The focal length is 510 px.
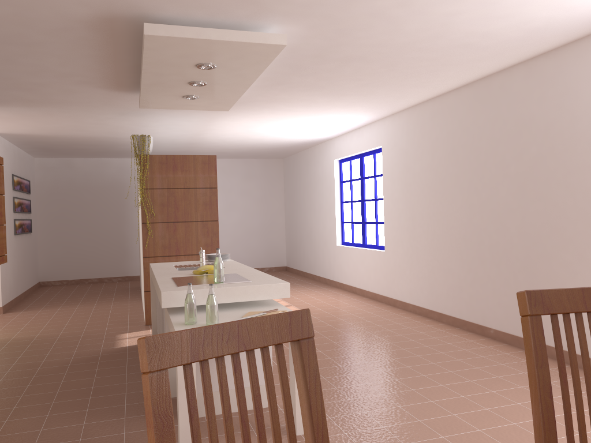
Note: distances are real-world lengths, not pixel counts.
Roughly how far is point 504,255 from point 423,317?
5.09 feet

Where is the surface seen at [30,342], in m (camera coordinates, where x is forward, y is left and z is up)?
(5.33, 2.76, -1.26)

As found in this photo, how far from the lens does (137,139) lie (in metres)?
5.92

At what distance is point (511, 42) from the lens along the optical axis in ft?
12.7

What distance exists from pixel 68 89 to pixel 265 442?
4767 millimetres

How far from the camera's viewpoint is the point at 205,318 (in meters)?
3.05

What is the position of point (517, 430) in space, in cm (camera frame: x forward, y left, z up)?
(286, -124, -117)

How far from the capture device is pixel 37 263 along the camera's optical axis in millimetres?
9767

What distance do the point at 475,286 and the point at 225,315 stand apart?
3.00m

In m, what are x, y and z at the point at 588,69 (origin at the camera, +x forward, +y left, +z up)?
(3.78, -2.17, 1.12)

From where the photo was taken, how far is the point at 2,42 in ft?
11.6

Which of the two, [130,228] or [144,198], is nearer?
[144,198]

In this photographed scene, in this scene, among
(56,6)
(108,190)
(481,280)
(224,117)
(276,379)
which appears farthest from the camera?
(108,190)

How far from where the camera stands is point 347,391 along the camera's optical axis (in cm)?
357

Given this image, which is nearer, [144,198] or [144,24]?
[144,24]

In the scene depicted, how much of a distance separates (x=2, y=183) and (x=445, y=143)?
16.3 ft

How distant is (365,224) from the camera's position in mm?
7738

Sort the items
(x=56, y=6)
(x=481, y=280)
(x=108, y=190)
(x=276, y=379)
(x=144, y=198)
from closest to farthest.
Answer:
(x=56, y=6) < (x=276, y=379) < (x=481, y=280) < (x=144, y=198) < (x=108, y=190)

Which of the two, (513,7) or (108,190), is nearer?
(513,7)

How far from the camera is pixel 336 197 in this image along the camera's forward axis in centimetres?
857

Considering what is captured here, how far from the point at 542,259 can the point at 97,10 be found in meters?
3.80

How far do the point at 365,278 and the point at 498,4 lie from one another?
4917 millimetres

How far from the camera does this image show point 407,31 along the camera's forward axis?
11.7ft
